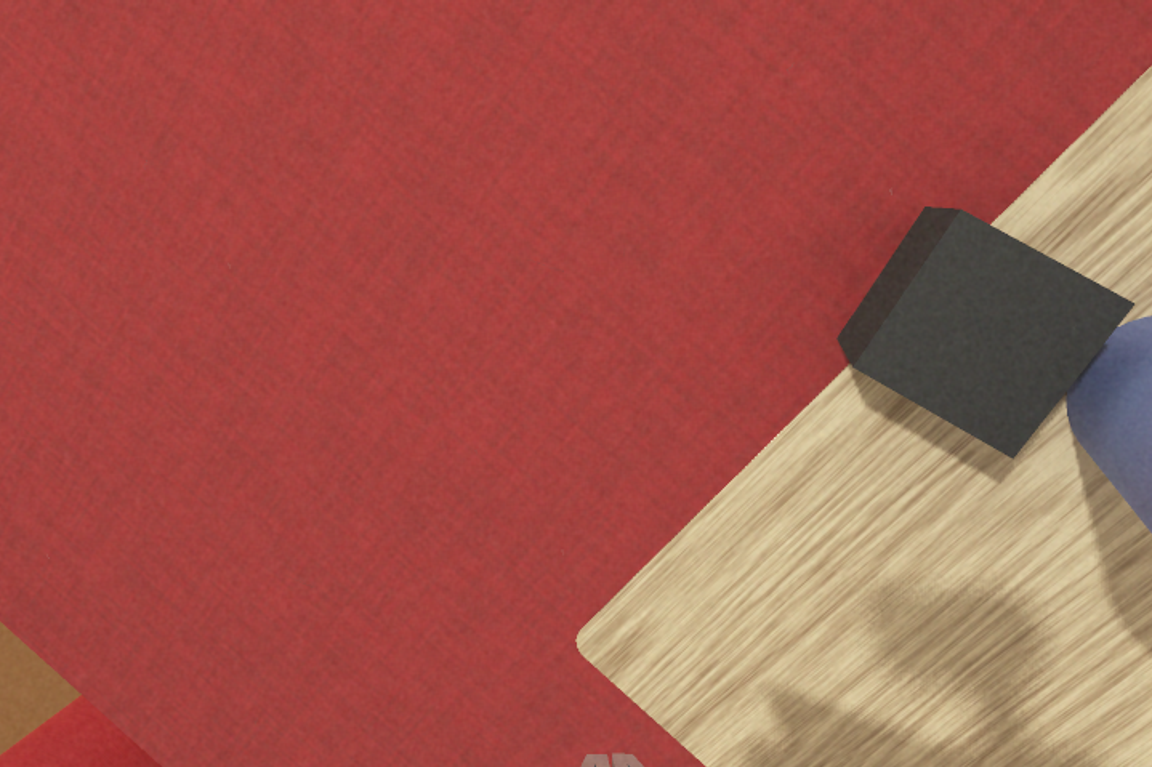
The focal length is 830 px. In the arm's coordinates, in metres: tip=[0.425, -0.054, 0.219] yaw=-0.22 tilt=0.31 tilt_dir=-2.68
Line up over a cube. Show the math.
Cube: at (979, 327)
Going straight down, the gripper lands at: (689, 452)
Gap right in the image: about 0.080 m
Gap up in the image: about 0.057 m
Image right, in the arm's axes = (cos(yaw), sin(yaw)) = (cos(-0.22), sin(-0.22)) = (0.976, -0.218)
Image up, in the arm's axes = (-sin(yaw), cos(yaw)) = (0.218, 0.976)
Move = gap right * image right + gap up * image up = 0.080 * (0.976, -0.218) + 0.057 * (0.218, 0.976) = (0.091, 0.038) m
Target = tip + move = (0.425, -0.054) + (0.091, 0.038) = (0.516, -0.016) m
Length of the move = sqrt(0.091^2 + 0.038^2) = 0.099 m
Lined up to begin with (within 0.02 m)? 0.099 >= 0.02, so no
